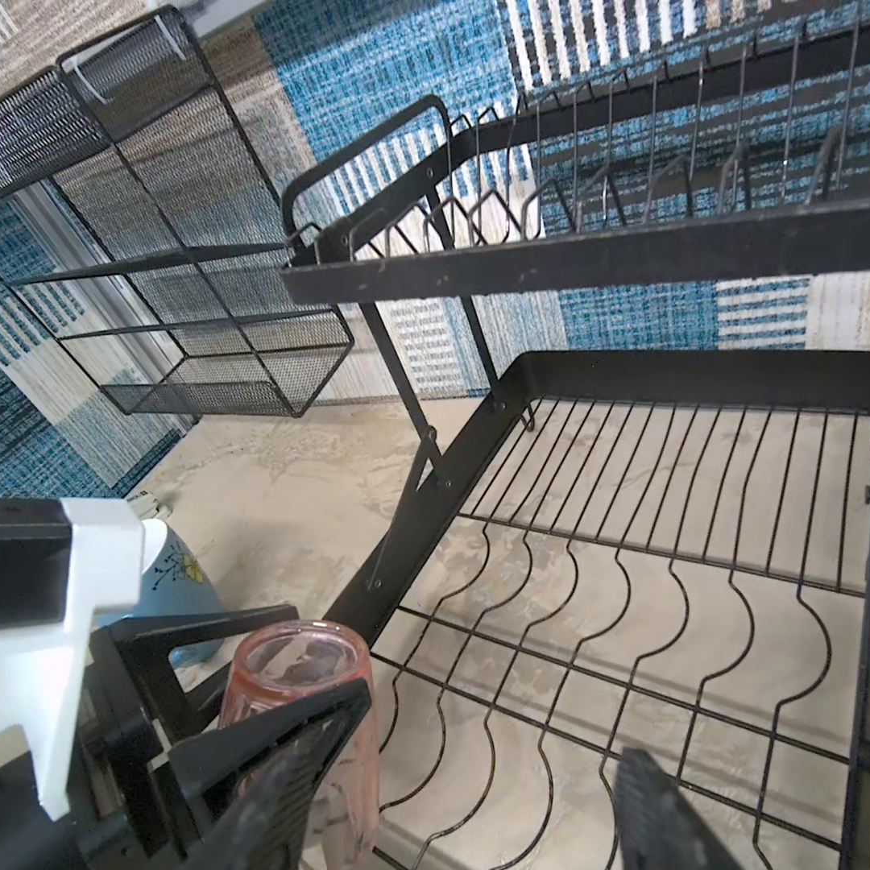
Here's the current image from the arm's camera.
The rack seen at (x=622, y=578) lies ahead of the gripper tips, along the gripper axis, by 9.8 inches.
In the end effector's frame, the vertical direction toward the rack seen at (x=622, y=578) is down.
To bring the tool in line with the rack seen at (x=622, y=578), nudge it right.
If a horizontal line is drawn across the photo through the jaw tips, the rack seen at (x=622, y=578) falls above it.
